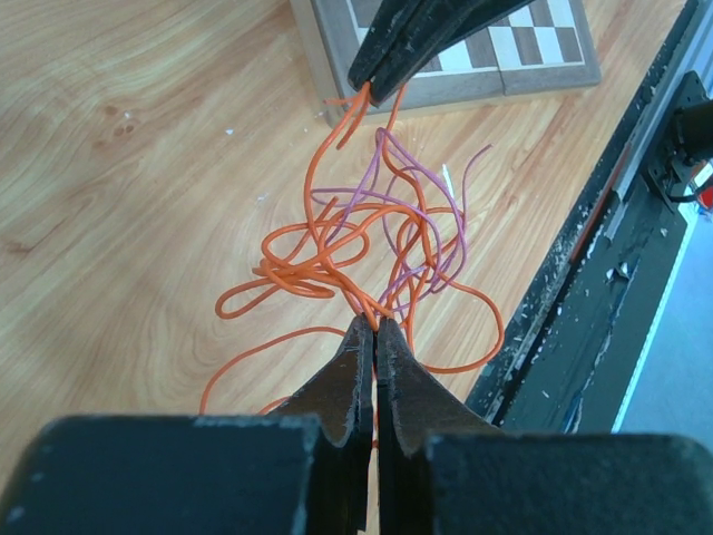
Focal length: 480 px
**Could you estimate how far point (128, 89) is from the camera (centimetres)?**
roughly 24.6 centimetres

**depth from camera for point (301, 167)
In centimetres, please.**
roughly 29.1 centimetres

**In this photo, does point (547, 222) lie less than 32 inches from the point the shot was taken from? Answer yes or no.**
yes

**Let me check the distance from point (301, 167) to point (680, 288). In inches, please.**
roughly 17.7 inches

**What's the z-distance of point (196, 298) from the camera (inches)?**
roughly 10.0 inches

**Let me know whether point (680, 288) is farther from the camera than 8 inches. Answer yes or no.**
yes

